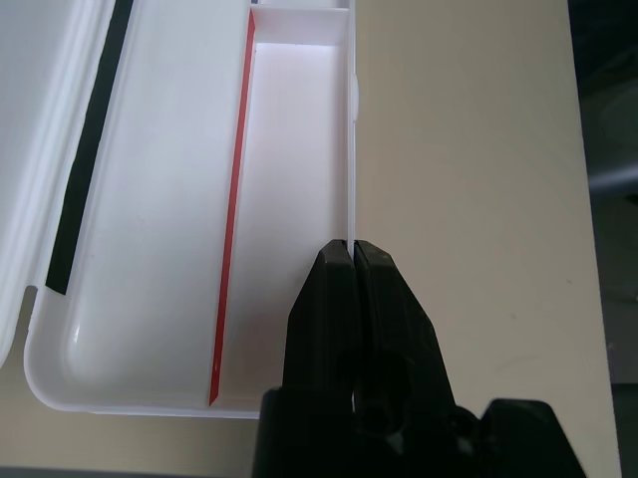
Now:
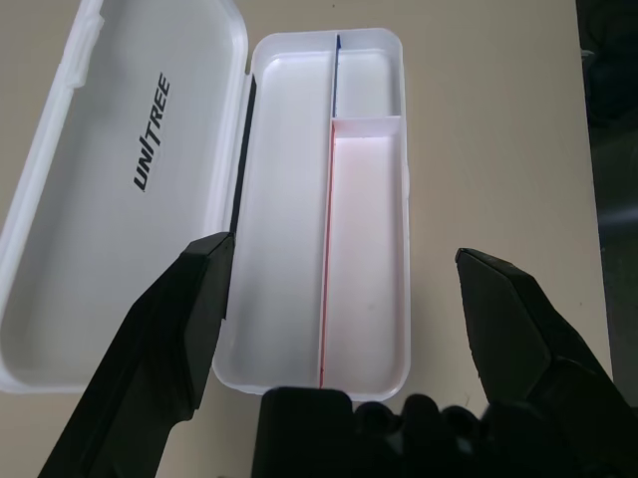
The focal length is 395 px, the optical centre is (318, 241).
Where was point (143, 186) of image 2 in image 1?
out of view
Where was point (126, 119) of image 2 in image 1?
out of view
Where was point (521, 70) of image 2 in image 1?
out of view
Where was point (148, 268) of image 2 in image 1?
out of view
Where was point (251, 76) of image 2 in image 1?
out of view
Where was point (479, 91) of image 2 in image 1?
out of view
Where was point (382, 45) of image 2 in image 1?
out of view
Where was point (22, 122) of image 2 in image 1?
out of view
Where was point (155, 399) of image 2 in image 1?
on the gripper
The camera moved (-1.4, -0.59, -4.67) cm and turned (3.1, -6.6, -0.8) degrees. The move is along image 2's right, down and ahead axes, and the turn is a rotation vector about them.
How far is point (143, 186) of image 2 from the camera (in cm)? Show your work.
Same point in image 1: out of view, so can't triangulate
Estimated depth ~ 15.0 cm
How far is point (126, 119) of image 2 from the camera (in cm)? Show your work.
Same point in image 1: out of view, so can't triangulate
Estimated depth ~ 14.5 cm
